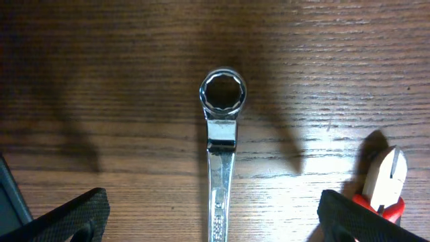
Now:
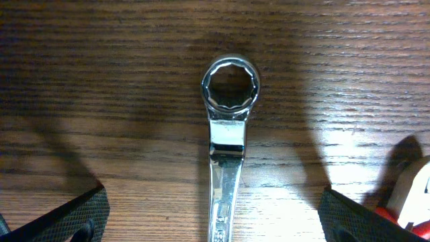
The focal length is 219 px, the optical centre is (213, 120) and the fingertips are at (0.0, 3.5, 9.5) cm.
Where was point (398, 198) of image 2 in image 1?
[370, 185]
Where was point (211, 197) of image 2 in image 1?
[210, 186]
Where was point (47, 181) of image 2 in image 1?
[70, 176]
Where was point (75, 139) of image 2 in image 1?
[94, 139]
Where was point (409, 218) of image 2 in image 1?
[380, 201]
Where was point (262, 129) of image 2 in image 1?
[251, 127]
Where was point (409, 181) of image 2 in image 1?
[377, 169]
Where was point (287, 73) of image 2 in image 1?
[270, 80]
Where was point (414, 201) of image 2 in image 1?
[382, 186]
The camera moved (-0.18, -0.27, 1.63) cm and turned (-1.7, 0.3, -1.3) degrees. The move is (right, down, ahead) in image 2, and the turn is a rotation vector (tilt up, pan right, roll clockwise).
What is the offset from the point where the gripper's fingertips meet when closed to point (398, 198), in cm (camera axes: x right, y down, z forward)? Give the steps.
In image 1: (370, 185)
Lens distortion: small
Without the rotation = (370, 185) rotated by (1.7, -0.3, 1.3) degrees = (366, 181)
Shift in x = 366 - 398 = -32 px
Pixels from centre = 366 - 213 = 153 px
Depth = (focal length · move right - pixels from centre · move ahead) / shift = (219 · (-0.18) - 153 · 1.63) / (-32) = (-39.42 - 249.39) / (-32) = -288.81 / (-32) = 9.0 cm
Right of the camera = (x - centre x) · depth / focal length = (398 - 213) · 9.0 / 219 = 7.6 cm
Down from the camera = (y - centre y) · depth / focal length = (198 - 120) · 9.0 / 219 = 3.2 cm
From the fingertips = (right, down, depth) - fingertips = (7.6, 3.2, 9.0) - (0.0, 3.5, 9.5) = (7.6, -0.3, -0.5) cm
If I closed now, would that point be between the fingertips? no
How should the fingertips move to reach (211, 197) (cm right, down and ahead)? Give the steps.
In image 1: (210, 186)
Lens distortion: small
Without the rotation = (210, 186) rotated by (1.7, -0.3, 1.3) degrees = (207, 179)
Shift in y = 179 - 197 = -18 px
Pixels from centre = 179 - 120 = 59 px
Depth = (focal length · move down - pixels from centre · move ahead) / shift = (219 · (-0.27) - 59 · 1.63) / (-18) = (-59.13 - 96.17) / (-18) = -155.3 / (-18) = 8.6 cm
Right of the camera = (x - centre x) · depth / focal length = (211 - 213) · 8.6 / 219 = -0.1 cm
Down from the camera = (y - centre y) · depth / focal length = (197 - 120) · 8.6 / 219 = 3.0 cm
From the fingertips = (right, down, depth) - fingertips = (-0.1, 3.0, 8.6) - (0.0, 3.5, 9.5) = (-0.1, -0.5, -0.9) cm
If I closed now, would that point be between the fingertips? yes
